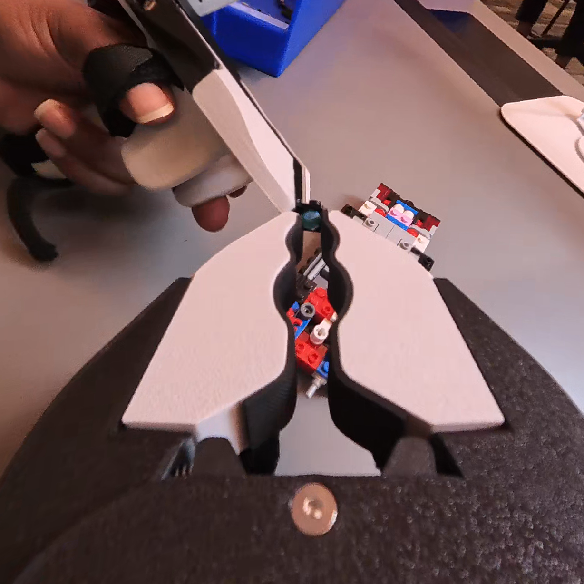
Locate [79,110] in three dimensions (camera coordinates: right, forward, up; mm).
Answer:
(-96, 170, 84)

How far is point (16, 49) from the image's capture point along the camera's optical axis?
156mm

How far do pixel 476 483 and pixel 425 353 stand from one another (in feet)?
0.079

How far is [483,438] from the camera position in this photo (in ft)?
0.209

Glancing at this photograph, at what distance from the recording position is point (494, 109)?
1.248ft

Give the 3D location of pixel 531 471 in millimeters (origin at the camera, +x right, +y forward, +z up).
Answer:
(36, 59, -26)

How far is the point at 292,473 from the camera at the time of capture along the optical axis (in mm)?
181

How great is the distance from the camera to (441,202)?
288mm

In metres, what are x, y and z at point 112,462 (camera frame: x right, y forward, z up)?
(-0.027, 0.064, -0.025)

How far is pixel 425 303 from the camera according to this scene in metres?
0.087

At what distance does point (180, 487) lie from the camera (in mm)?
57

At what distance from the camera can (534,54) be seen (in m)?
0.485

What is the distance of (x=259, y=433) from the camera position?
0.076 metres
